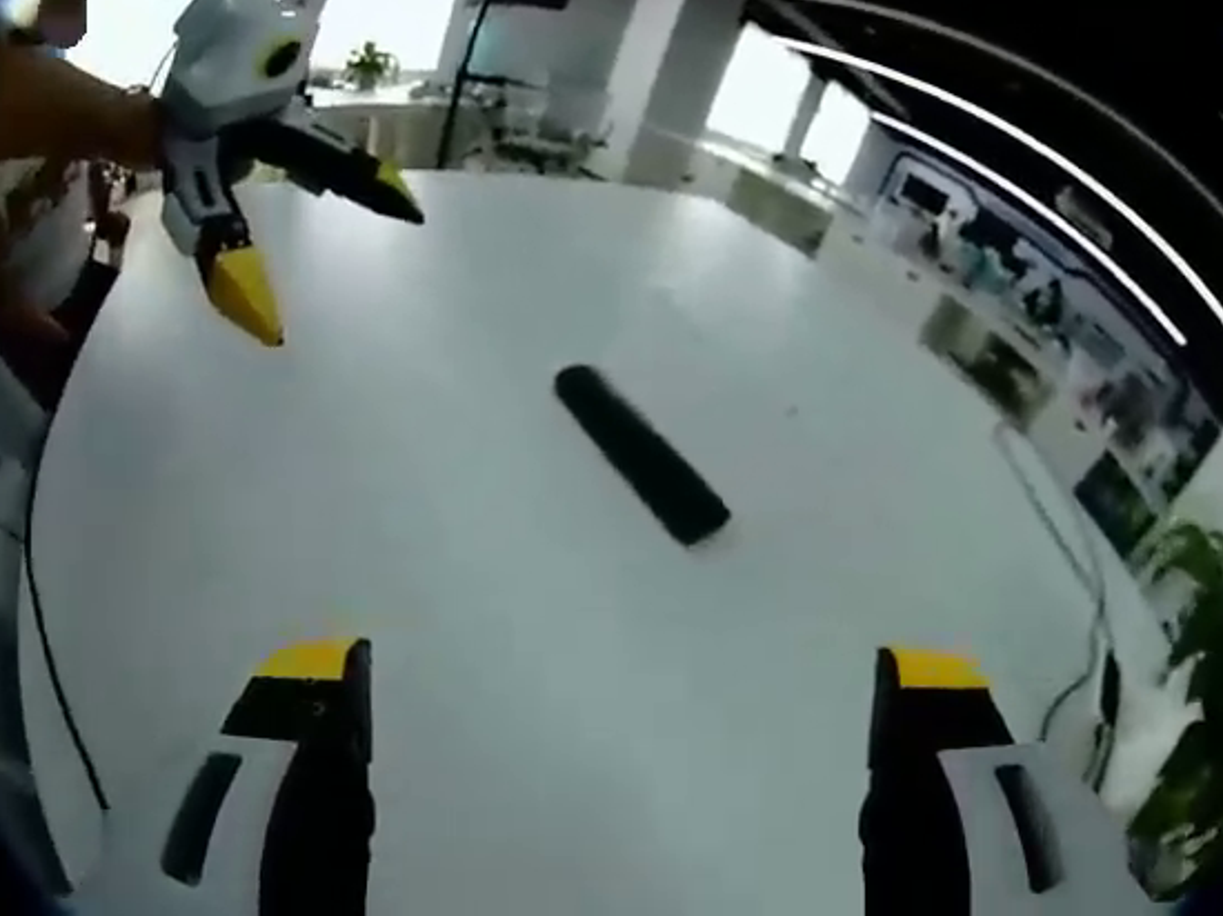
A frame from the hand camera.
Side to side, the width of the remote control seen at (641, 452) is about 4 cm.
